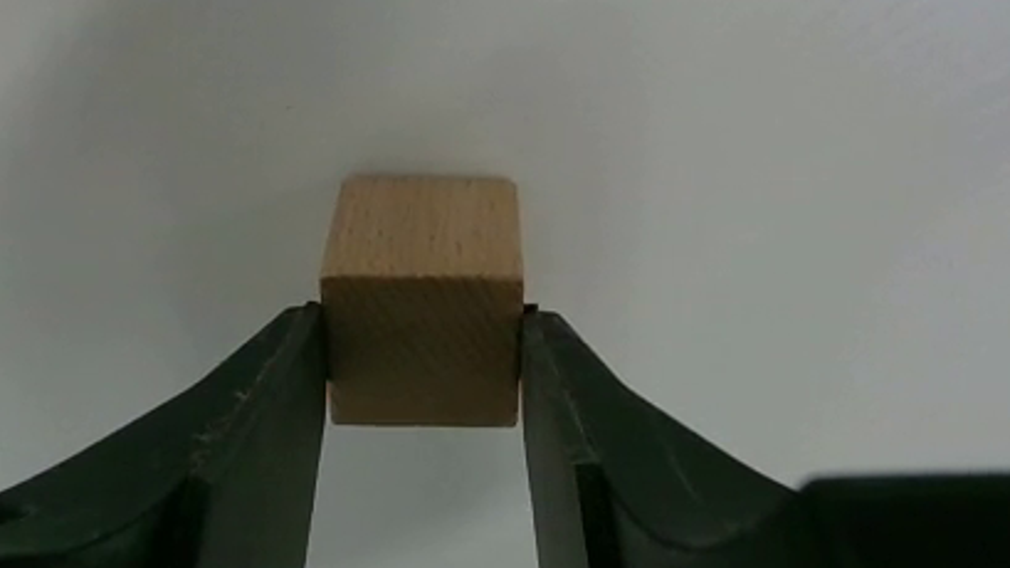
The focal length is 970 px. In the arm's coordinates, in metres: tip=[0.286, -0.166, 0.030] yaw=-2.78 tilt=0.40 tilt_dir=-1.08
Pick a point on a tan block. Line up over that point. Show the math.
Tan block: at (423, 280)
Where the gripper would land: (419, 326)
Gap right in the picture ≈ 0.001 m
Gap up in the picture ≈ 0.012 m
Picture right, in the arm's axes = (cos(yaw), sin(yaw)) = (cos(-2.78), sin(-2.78)) = (-0.935, -0.354)
Picture up, in the arm's axes = (-sin(yaw), cos(yaw)) = (0.354, -0.935)
Move = gap right × picture right + gap up × picture up = 0.001 × (-0.935, -0.354) + 0.012 × (0.354, -0.935) = (0.003, -0.012) m
New position = tip + move = (0.286, -0.166) + (0.003, -0.012) = (0.289, -0.178) m
Distance to move = √(0.003² + (-0.012)²) = 0.012 m
Lined up already (within 0.02 m)? 0.012 < 0.02, so yes
